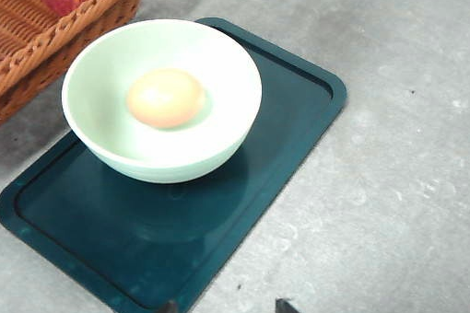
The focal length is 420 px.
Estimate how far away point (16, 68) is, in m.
0.289
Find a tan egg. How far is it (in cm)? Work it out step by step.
Location: (167, 96)
Endpoints: (129, 110), (200, 86)
Span in the image = sqrt((200 - 129)^2 + (110 - 86)^2) = 75 px
Real span: about 5.7 cm
Depth = focal length * real span / span in the image = 420 * 5.7 / 75 = 31.9 cm
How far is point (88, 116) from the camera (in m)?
0.290
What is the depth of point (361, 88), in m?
0.373
